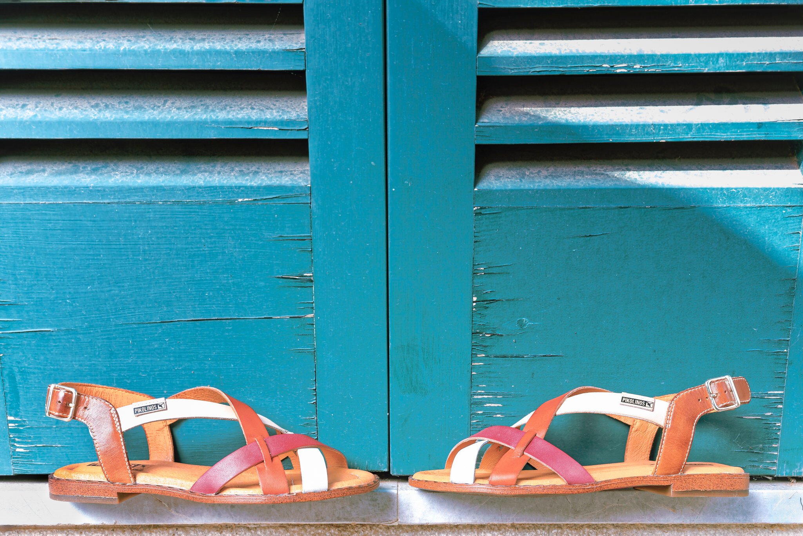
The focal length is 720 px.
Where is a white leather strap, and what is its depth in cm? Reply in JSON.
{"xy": [571, 407], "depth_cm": 55.2}
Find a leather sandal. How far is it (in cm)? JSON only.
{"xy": [605, 475], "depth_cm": 54.8}
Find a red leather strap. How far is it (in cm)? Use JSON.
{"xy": [256, 458], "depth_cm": 52.7}
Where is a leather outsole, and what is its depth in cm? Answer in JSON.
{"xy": [614, 481], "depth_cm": 52.1}
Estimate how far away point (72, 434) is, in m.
0.59
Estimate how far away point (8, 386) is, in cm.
57.6
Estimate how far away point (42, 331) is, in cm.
56.7
